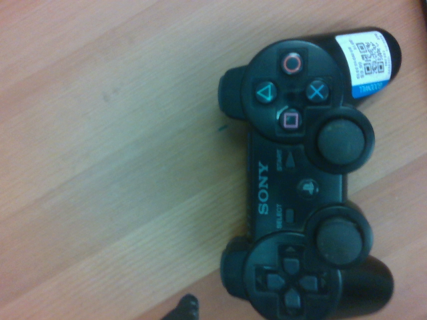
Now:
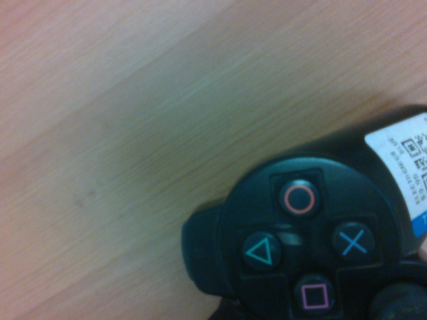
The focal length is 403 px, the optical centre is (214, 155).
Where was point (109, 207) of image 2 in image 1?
[126, 103]
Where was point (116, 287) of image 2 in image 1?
[127, 165]
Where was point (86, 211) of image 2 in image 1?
[110, 105]
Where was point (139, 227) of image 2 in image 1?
[147, 120]
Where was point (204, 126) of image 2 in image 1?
[197, 46]
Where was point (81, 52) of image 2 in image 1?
out of view
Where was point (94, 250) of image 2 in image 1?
[113, 135]
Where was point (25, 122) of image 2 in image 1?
[74, 35]
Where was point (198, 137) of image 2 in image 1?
[193, 54]
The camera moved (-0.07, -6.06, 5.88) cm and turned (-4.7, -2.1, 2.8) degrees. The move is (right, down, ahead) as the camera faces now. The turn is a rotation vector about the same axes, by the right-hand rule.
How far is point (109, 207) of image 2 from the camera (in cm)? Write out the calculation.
In image 1: (126, 103)
Lens distortion: small
Without the rotation = (126, 103) rotated by (4.7, 2.1, -2.8) degrees = (137, 74)
Disparity in y = 74 - 207 = -133 px
Pixels from centre = 74 - 155 = -81 px
Depth = (focal length * move down - pixels from centre * move ahead) / disparity = (403 * (-6.06) - (-81) * 5.88) / (-133) = (-2442.18 - (-476.28)) / (-133) = -1965.9 / (-133) = 14.8 cm
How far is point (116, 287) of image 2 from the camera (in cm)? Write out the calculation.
In image 1: (127, 165)
Lens distortion: small
Without the rotation = (127, 165) rotated by (4.7, 2.1, -2.8) degrees = (142, 136)
Disparity in y = 136 - 287 = -151 px
Pixels from centre = 136 - 155 = -19 px
Depth = (focal length * move down - pixels from centre * move ahead) / disparity = (403 * (-6.06) - (-19) * 5.88) / (-151) = (-2442.18 - (-111.72)) / (-151) = -2330.46 / (-151) = 15.4 cm
